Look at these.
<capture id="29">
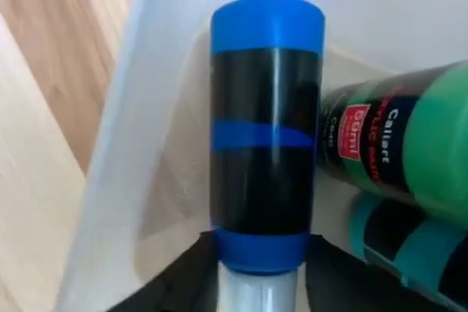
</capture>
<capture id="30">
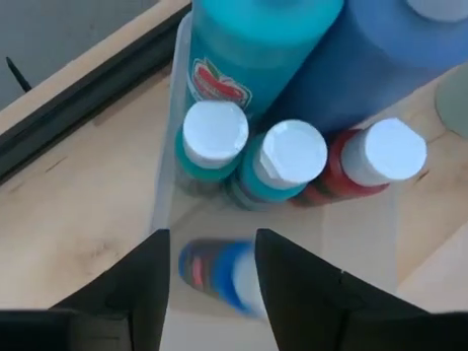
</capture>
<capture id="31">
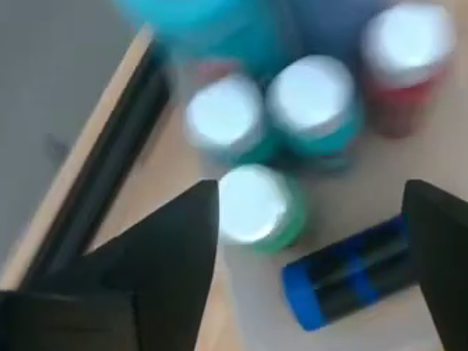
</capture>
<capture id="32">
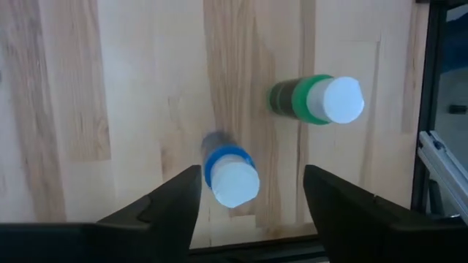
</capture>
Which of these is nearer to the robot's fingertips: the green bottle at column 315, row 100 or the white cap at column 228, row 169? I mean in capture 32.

The white cap is the closer one.

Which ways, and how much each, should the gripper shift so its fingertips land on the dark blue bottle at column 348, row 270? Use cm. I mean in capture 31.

2 cm right, 8 cm down and 8 cm forward from the fingertips.

